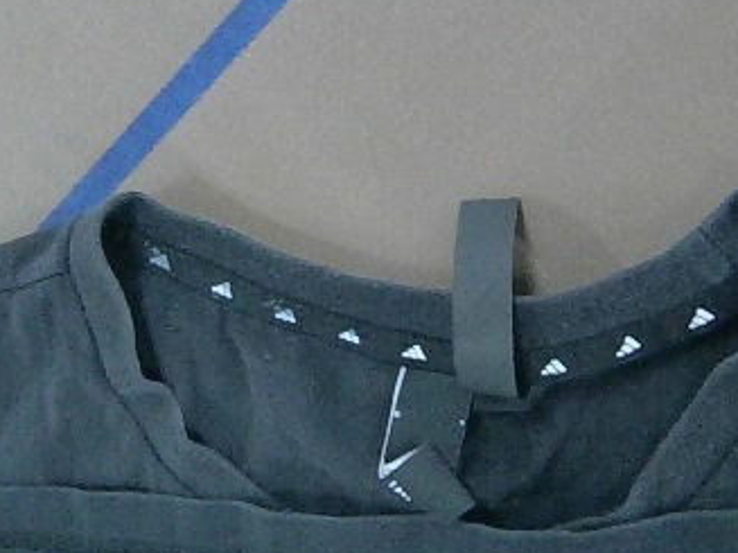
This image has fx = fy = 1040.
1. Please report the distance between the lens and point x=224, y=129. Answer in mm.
around 297 mm
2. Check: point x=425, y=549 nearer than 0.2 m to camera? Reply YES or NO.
NO
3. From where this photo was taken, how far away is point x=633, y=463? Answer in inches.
around 11.1 in
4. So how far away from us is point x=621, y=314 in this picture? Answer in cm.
around 26.8 cm
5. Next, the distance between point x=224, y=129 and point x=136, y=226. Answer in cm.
around 3.8 cm
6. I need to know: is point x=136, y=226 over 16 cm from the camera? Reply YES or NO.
YES
